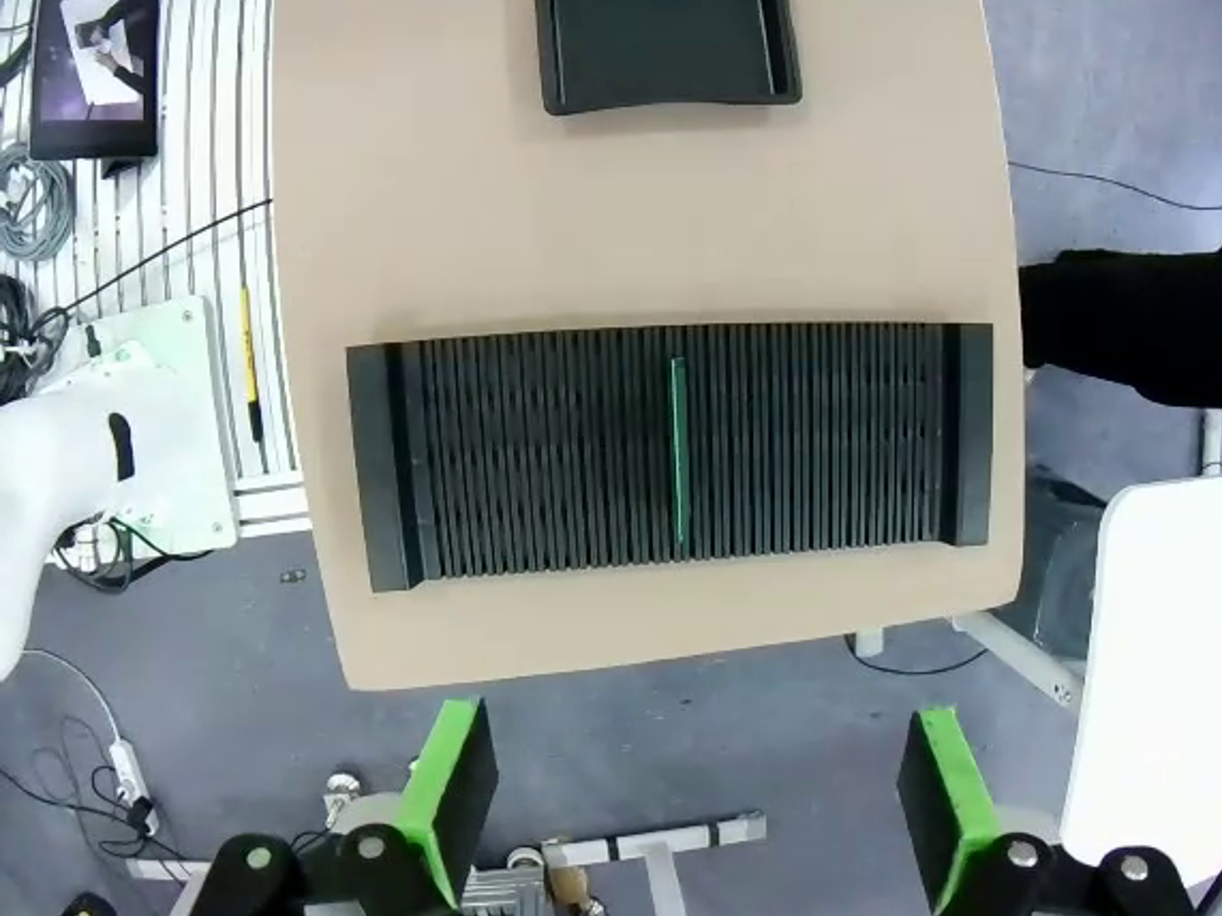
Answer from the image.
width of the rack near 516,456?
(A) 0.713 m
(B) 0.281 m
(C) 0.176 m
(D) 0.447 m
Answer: C
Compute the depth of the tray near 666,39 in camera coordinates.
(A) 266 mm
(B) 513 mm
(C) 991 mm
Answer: B
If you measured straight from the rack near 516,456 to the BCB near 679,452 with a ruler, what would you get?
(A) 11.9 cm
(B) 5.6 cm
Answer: A
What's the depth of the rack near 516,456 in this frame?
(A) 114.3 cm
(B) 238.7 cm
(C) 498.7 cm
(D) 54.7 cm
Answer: D
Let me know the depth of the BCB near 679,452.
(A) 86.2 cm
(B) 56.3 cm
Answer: B
